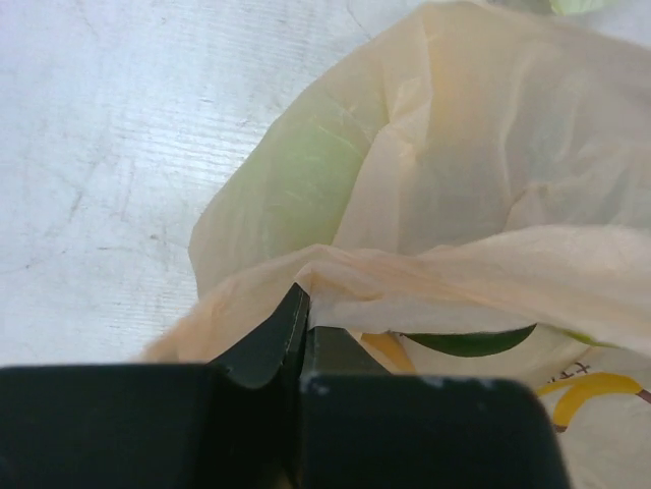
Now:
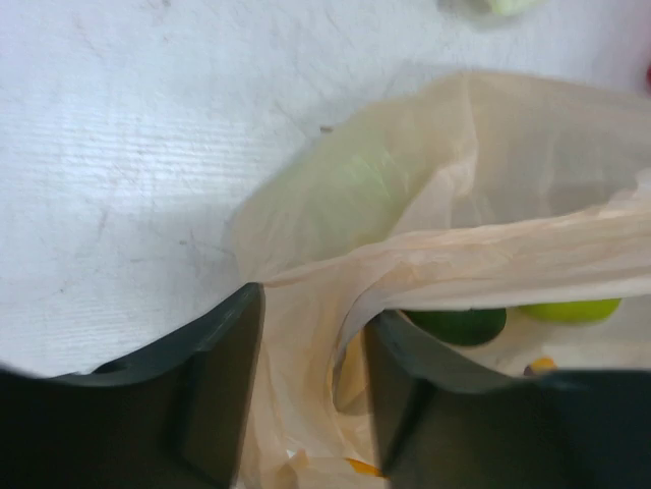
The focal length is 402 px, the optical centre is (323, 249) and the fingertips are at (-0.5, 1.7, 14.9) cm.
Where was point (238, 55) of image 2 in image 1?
[238, 43]
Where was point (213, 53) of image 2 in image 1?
[211, 39]
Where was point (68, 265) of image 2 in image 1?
[37, 242]
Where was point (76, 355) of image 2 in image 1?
[33, 334]
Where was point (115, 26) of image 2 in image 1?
[115, 5]
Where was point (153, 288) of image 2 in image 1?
[116, 280]
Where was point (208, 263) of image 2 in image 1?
[177, 262]
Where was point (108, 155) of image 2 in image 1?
[90, 136]
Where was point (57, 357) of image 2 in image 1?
[15, 333]
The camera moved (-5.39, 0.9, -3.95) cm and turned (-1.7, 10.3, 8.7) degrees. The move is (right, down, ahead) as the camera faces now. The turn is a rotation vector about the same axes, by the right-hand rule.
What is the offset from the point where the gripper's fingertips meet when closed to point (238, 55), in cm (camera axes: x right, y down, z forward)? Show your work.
Same point in image 1: (238, 43)
Lens distortion: small
Without the rotation = (238, 43) rotated by (1.7, -10.3, -8.7) degrees = (122, 36)
Disparity in x = 122 − 238 = -116 px
Pixels from centre = 122 − 323 = -201 px
Depth = (focal length × move right − pixels from centre × move ahead) / disparity = (402 × (-5.39) − (-201) × (-3.95)) / (-116) = (-2166.78 − 793.95) / (-116) = -2960.73 / (-116) = 25.5 cm
Right of the camera = (x − centre x) × depth / focal length = (238 − 323) × 25.5 / 402 = -5.4 cm
Down from the camera = (y − centre y) × depth / focal length = (55 − 249) × 25.5 / 402 = -12.3 cm
Offset = (right, down, depth) − fingertips = (-5.4, -12.3, 25.5) − (-0.5, 1.7, 14.9) = (-4.9, -14.0, 10.6) cm
Between the fingers? no
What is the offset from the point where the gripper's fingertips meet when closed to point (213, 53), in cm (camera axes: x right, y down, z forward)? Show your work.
Same point in image 1: (211, 39)
Lens distortion: small
Without the rotation = (211, 39) rotated by (1.7, -10.3, -8.7) degrees = (90, 33)
Disparity in x = 90 − 213 = -123 px
Pixels from centre = 90 − 323 = -233 px
Depth = (focal length × move right − pixels from centre × move ahead) / disparity = (402 × (-5.39) − (-233) × (-3.95)) / (-123) = (-2166.78 − 920.35) / (-123) = -3087.13 / (-123) = 25.1 cm
Right of the camera = (x − centre x) × depth / focal length = (213 − 323) × 25.1 / 402 = -6.9 cm
Down from the camera = (y − centre y) × depth / focal length = (53 − 249) × 25.1 / 402 = -12.2 cm
Offset = (right, down, depth) − fingertips = (-6.9, -12.2, 25.1) − (-0.5, 1.7, 14.9) = (-6.4, -13.9, 10.2) cm
Between the fingers? no
